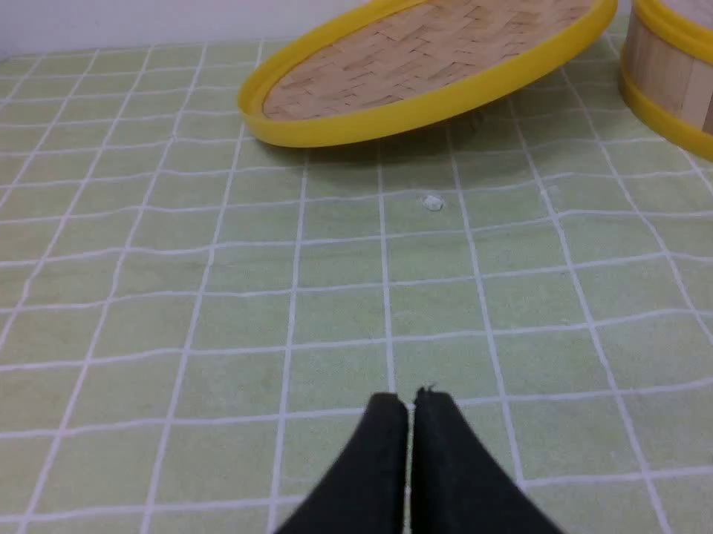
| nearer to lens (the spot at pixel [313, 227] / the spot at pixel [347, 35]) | The spot at pixel [313, 227] |
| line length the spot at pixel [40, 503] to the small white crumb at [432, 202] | 8.7in |
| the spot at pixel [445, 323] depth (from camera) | 11.4in |
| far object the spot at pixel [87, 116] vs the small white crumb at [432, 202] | The spot at pixel [87, 116] |
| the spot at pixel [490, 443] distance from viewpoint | 9.6in |
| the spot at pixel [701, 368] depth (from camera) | 10.3in |
